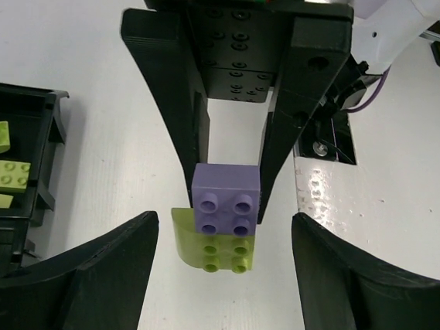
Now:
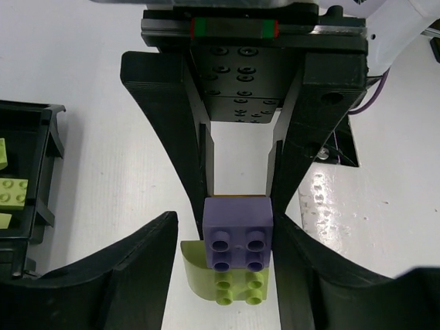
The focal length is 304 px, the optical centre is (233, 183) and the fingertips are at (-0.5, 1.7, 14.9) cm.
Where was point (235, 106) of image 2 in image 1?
[231, 80]
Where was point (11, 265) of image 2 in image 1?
[12, 245]
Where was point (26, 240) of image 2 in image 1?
[27, 220]
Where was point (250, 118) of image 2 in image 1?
[245, 96]
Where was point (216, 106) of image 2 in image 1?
[213, 80]
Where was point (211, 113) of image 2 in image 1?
[208, 89]
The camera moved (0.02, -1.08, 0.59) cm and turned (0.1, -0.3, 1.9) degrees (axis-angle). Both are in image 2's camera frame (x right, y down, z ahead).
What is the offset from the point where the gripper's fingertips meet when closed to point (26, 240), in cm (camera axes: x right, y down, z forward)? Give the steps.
Match in image 1: (27, 220)
Lens distortion: small
Without the rotation = (27, 220) rotated by (-0.1, 0.3, -1.9) degrees = (31, 227)
Disparity in y = 227 - 240 = -13 px
Pixels from centre = 227 - 183 = 44 px
Depth = (focal length * move down - pixels from centre * move ahead) / disparity = (304 * (-1.08) - 44 * 0.59) / (-13) = (-328.32 - 25.96) / (-13) = -354.28 / (-13) = 27.3 cm
Right of the camera ≈ -19.0 cm
Down from the camera ≈ 5.2 cm
From the fingertips = (right, down, depth) - fingertips = (-19.0, 5.2, 27.3) - (-0.5, 1.7, 14.9) = (-18.5, 3.5, 12.4) cm
Is that point where the fingertips would close? no
